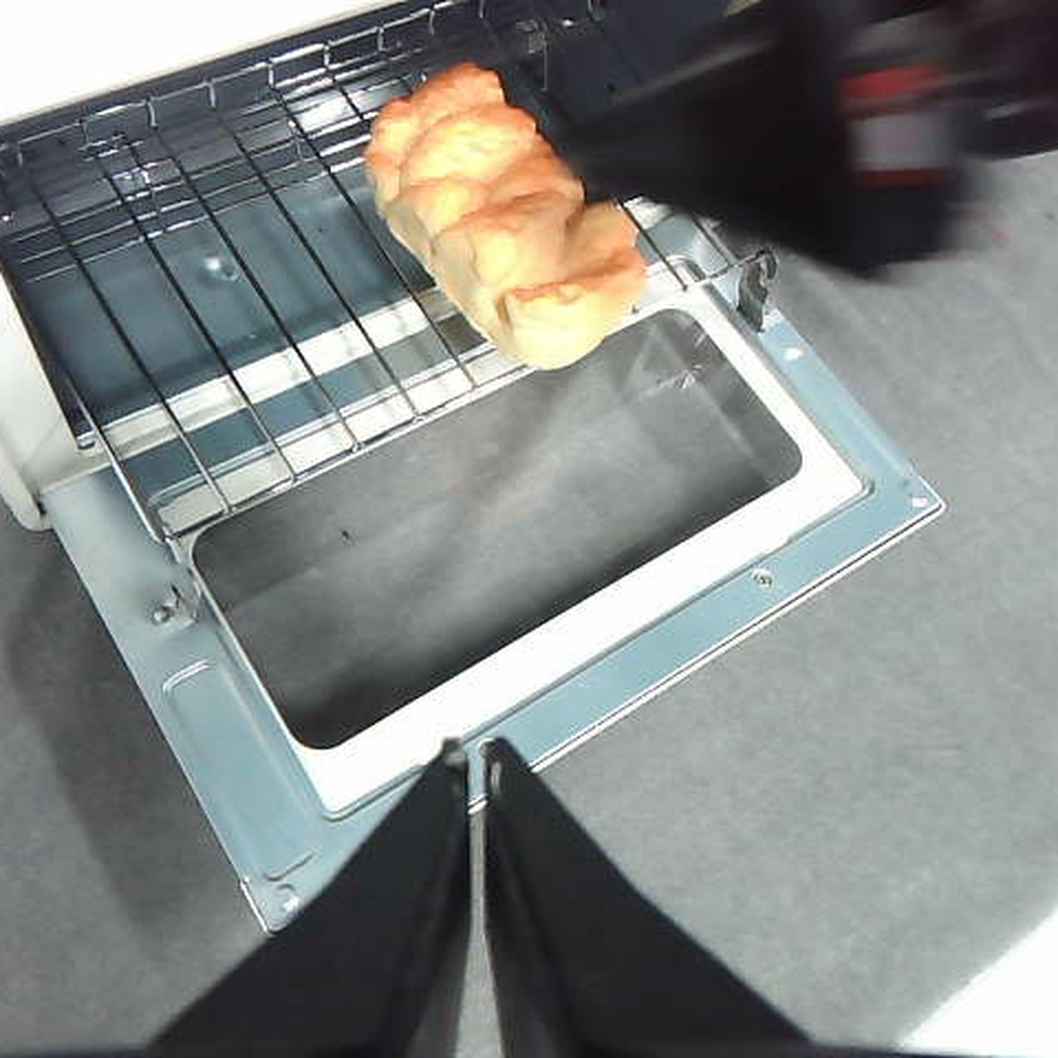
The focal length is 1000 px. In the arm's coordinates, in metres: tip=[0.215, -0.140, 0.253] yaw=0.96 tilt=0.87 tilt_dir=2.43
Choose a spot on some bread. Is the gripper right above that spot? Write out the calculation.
Bread: at (538, 265)
Spot straight below the gripper: (400, 944)
Offset right in the image ≈ 0.030 m
Offset up in the image ≈ 0.184 m
Image right, in the arm's axes = (cos(yaw), sin(yaw)) = (cos(0.96), sin(0.96)) = (0.574, 0.819)
Image up, in the arm's axes = (-sin(yaw), cos(yaw)) = (-0.819, 0.574)
Move = offset right × image right + offset up × image up = 0.030 × (0.574, 0.819) + 0.184 × (-0.819, 0.574) = (-0.133, 0.130) m
New position = tip + move = (0.215, -0.140) + (-0.133, 0.130) = (0.082, -0.010) m
Length of the move = √((-0.133)² + 0.130²) = 0.186 m
Lined up (within 0.02 m)? 0.186 ≥ 0.02, so no
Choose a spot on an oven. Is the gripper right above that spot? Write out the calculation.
Oven: at (362, 541)
Spot straight below the gripper: (400, 944)
Offset right in the image ≈ -0.021 m
Offset up in the image ≈ 0.145 m
Image right, in the arm's axes = (cos(yaw), sin(yaw)) = (cos(0.96), sin(0.96)) = (0.574, 0.819)
Image up, in the arm's axes = (-sin(yaw), cos(yaw)) = (-0.819, 0.574)
Move = offset right × image right + offset up × image up = -0.021 × (0.574, 0.819) + 0.145 × (-0.819, 0.574) = (-0.131, 0.066) m
New position = tip + move = (0.215, -0.140) + (-0.131, 0.066) = (0.084, -0.074) m
Length of the move = √((-0.131)² + 0.066²) = 0.147 m
Lined up (within 0.02 m)? 0.147 ≥ 0.02, so no
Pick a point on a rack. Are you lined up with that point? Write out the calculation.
Rack: at (234, 329)
Spot straight below the gripper: (400, 944)
Offset right in the image ≈ -0.076 m
Offset up in the image ≈ 0.220 m
Image right, in the arm's axes = (cos(yaw), sin(yaw)) = (cos(0.96), sin(0.96)) = (0.574, 0.819)
Image up, in the arm's axes = (-sin(yaw), cos(yaw)) = (-0.819, 0.574)
Move = offset right × image right + offset up × image up = -0.076 × (0.574, 0.819) + 0.220 × (-0.819, 0.574) = (-0.224, 0.064) m
New position = tip + move = (0.215, -0.140) + (-0.224, 0.064) = (-0.009, -0.076) m
Length of the move = √((-0.224)² + 0.064²) = 0.233 m
Lined up (within 0.02 m)? 0.233 ≥ 0.02, so no
